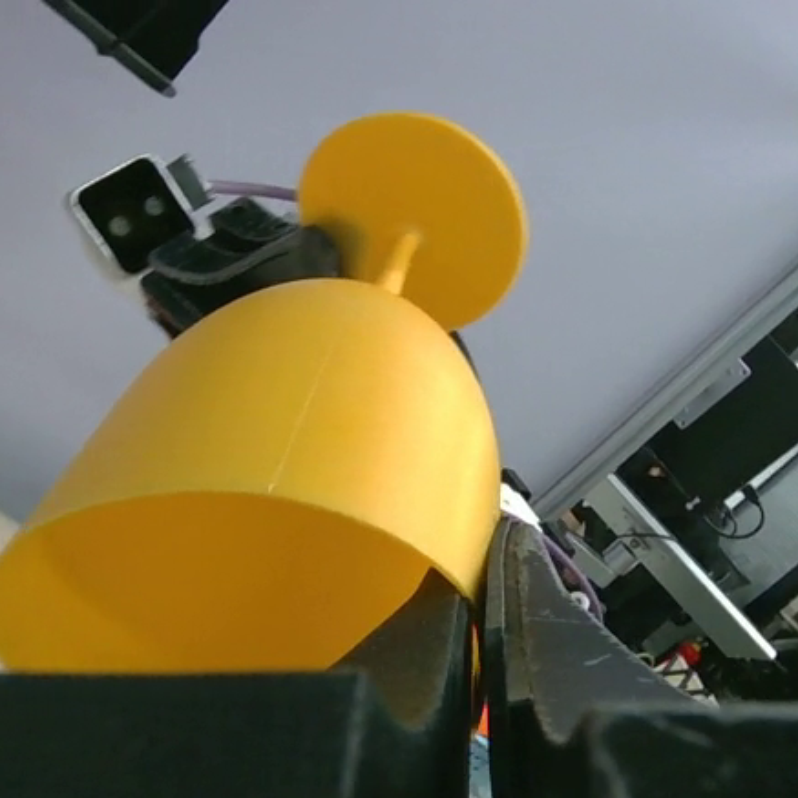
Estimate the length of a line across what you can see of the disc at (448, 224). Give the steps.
Real size ≈ 7.3 cm
Opposite edges: (314, 152), (521, 264)
Apparent size = √((521 - 314)² + (264 - 152)²) = 235 px
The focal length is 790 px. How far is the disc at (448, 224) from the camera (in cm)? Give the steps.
Depth = focal length · real size / apparent size = 790 · 7.3 / 235 = 24.5 cm
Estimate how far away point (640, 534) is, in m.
1.097
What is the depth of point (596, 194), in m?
0.781
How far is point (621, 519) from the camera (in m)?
1.125
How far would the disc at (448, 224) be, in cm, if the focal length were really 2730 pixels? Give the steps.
Depth = focal length · real size / apparent size = 2730 · 7.3 / 235 = 84.8 cm
